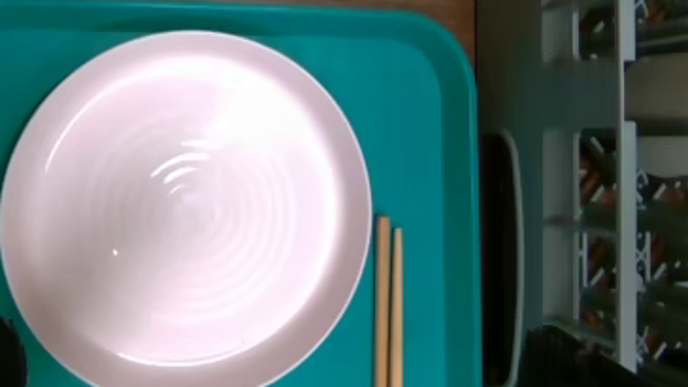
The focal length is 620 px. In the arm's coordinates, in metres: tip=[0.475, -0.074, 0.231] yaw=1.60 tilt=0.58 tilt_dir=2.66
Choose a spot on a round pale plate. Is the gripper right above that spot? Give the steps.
Round pale plate: at (185, 206)
Spot straight below the gripper: (132, 213)
Offset right in the image ≈ 0.027 m
Offset up in the image ≈ 0.003 m
Image right, in the arm's axes = (cos(yaw), sin(yaw)) = (cos(1.60), sin(1.60)) = (-0.029, 1.000)
Image up, in the arm's axes = (-sin(yaw), cos(yaw)) = (-1.000, -0.029)
Move = offset right * image right + offset up * image up = 0.027 * (-0.029, 1.000) + 0.003 * (-1.000, -0.029) = (-0.004, 0.027) m
Target = tip + move = (0.475, -0.074) + (-0.004, 0.027) = (0.471, -0.047) m
Length of the move = sqrt((-0.004)^2 + 0.027^2) = 0.027 m
Lined up (within 0.02 m)? 0.027 >= 0.02, so no
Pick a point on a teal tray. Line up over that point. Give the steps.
Teal tray: at (10, 44)
Spot straight below the gripper: (132, 213)
Offset right in the image ≈ -0.060 m
Offset up in the image ≈ 0.083 m
Image right, in the arm's axes = (cos(yaw), sin(yaw)) = (cos(1.60), sin(1.60)) = (-0.029, 1.000)
Image up, in the arm's axes = (-sin(yaw), cos(yaw)) = (-1.000, -0.029)
Move = offset right * image right + offset up * image up = -0.060 * (-0.029, 1.000) + 0.083 * (-1.000, -0.029) = (-0.081, -0.062) m
Target = tip + move = (0.475, -0.074) + (-0.081, -0.062) = (0.394, -0.136) m
Length of the move = sqrt((-0.081)^2 + (-0.062)^2) = 0.102 m
Lined up already (within 0.02 m)? 0.102 >= 0.02, so no
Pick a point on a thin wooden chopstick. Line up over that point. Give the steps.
Thin wooden chopstick: at (381, 221)
Spot straight below the gripper: (132, 213)
Offset right in the image ≈ 0.140 m
Offset up in the image ≈ -0.007 m
Image right, in the arm's axes = (cos(yaw), sin(yaw)) = (cos(1.60), sin(1.60)) = (-0.029, 1.000)
Image up, in the arm's axes = (-sin(yaw), cos(yaw)) = (-1.000, -0.029)
Move = offset right * image right + offset up * image up = 0.140 * (-0.029, 1.000) + (-0.007) * (-1.000, -0.029) = (0.003, 0.140) m
Target = tip + move = (0.475, -0.074) + (0.003, 0.140) = (0.478, 0.066) m
Length of the move = sqrt(0.003^2 + 0.140^2) = 0.140 m
Lined up already (within 0.02 m)? 0.140 >= 0.02, so no
